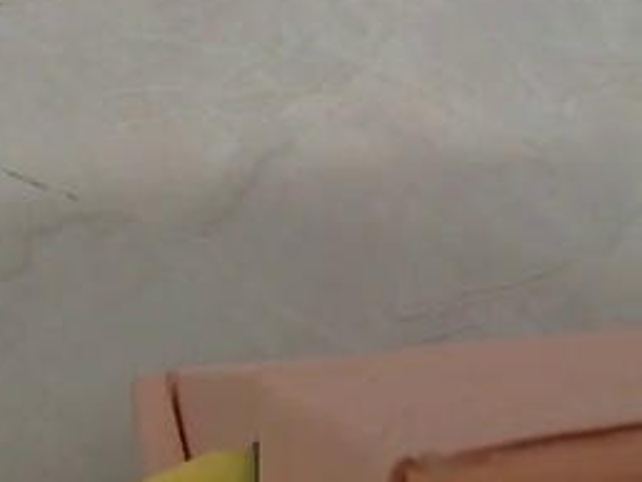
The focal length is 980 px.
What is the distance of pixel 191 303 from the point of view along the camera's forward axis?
8.74 inches

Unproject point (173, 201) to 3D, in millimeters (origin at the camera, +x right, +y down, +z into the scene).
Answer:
(-36, -10, 236)

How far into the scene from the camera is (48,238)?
220 millimetres

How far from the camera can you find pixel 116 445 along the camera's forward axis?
0.20 m

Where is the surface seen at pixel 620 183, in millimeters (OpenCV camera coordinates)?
(87, -17, 289)

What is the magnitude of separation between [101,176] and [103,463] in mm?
71

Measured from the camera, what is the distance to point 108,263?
0.22m

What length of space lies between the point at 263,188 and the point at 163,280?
0.04 meters

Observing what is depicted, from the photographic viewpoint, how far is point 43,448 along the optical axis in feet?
0.64

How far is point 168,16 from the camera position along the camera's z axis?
270mm

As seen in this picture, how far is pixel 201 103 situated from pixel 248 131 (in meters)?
0.01

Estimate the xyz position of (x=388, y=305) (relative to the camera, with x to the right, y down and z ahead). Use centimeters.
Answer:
(1.6, 1.5, 23.9)

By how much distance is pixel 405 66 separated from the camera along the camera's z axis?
0.946 ft

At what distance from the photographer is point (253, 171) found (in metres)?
0.25

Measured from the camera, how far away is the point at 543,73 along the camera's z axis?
30.6 centimetres
